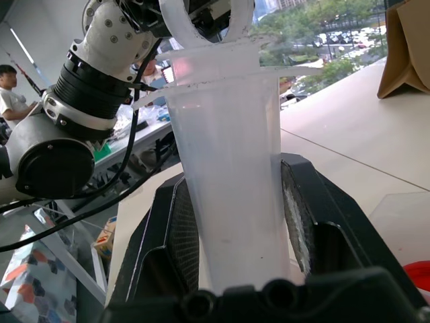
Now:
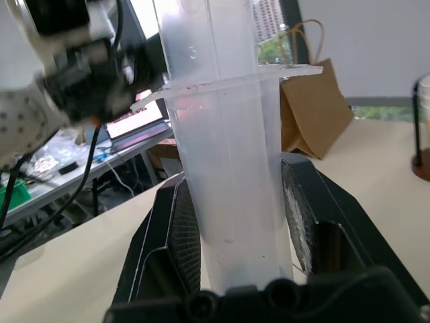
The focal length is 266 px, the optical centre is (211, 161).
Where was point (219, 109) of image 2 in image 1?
moved
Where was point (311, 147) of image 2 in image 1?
[423, 82]
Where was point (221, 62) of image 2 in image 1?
moved
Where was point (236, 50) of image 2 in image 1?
moved
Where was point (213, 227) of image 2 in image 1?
moved
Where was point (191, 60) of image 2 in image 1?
moved
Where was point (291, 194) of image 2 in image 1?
on the gripper
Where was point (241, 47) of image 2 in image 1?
moved
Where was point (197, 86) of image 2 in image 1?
moved
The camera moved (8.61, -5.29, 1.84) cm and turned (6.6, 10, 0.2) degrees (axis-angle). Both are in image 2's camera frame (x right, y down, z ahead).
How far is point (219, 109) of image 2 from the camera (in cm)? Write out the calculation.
In image 1: it moved, so can't triangulate
Estimated depth: about 7.8 cm
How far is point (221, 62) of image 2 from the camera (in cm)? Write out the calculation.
In image 1: it moved, so can't triangulate
Estimated depth: about 7.7 cm
